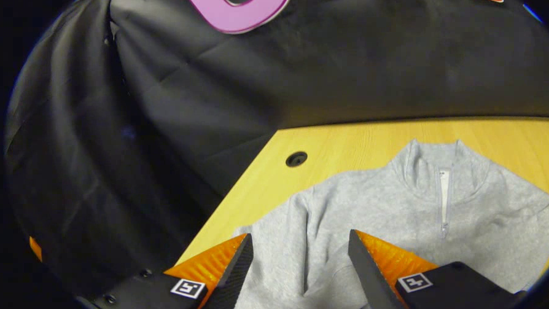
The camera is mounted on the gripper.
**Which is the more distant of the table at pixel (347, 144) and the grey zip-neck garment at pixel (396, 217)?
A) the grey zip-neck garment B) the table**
B)

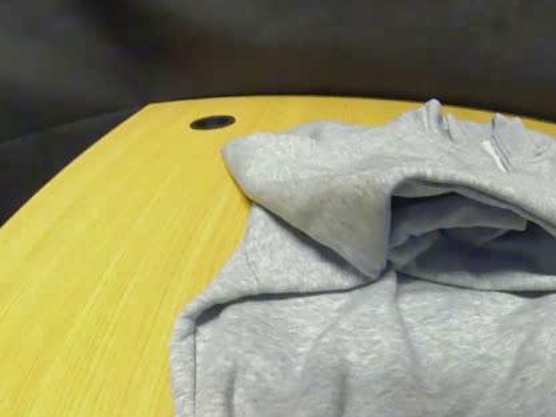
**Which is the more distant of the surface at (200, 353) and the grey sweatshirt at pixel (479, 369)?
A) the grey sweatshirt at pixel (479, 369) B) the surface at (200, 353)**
B)

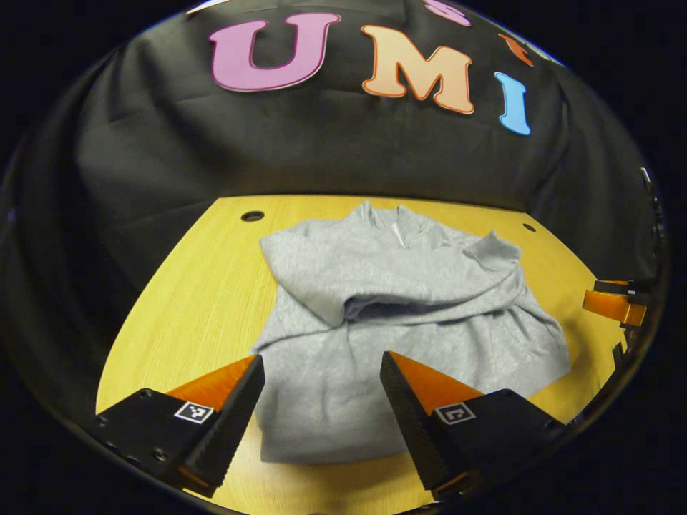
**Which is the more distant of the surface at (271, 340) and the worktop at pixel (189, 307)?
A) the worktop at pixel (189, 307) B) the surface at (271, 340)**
A)

